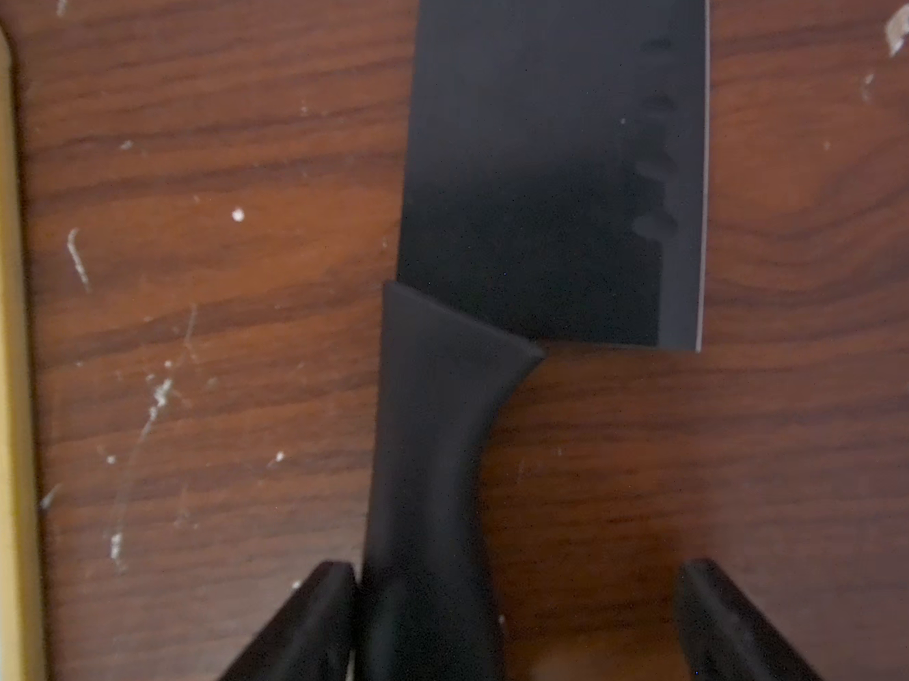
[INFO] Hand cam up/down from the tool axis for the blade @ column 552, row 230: up
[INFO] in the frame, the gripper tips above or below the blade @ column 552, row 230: below
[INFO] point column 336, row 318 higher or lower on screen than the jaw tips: higher
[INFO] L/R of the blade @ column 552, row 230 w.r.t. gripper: right
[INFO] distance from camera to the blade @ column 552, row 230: 10.6cm
